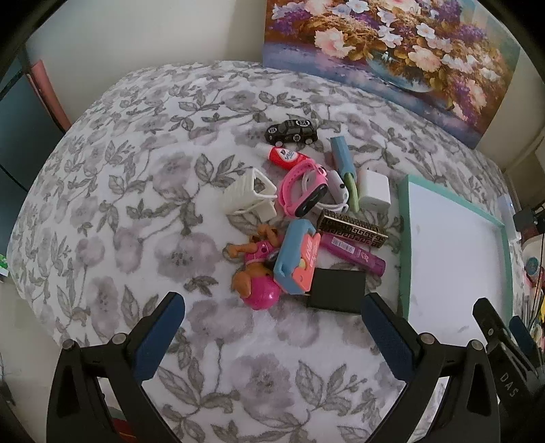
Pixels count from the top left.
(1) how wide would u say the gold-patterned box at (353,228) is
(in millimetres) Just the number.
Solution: 23
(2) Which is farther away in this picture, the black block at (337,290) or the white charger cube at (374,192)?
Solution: white charger cube
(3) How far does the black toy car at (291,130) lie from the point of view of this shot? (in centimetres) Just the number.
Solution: 25.7
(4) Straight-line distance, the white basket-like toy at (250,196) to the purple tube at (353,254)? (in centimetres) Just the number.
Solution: 12.0
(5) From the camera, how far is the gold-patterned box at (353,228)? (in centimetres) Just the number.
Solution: 20.7
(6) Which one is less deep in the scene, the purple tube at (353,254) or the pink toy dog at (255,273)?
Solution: pink toy dog
